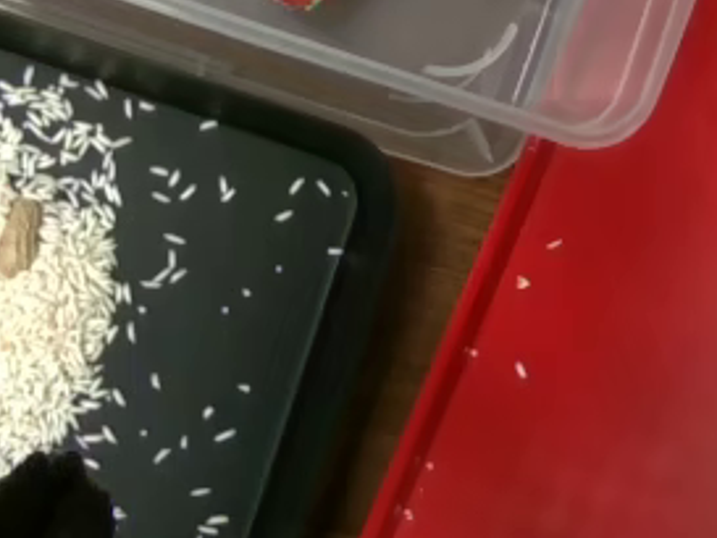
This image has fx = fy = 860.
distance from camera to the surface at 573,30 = 30 cm
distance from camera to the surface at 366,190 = 31 cm
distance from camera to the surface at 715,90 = 32 cm
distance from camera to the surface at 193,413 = 31 cm
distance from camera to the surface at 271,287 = 31 cm
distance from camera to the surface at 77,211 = 30 cm
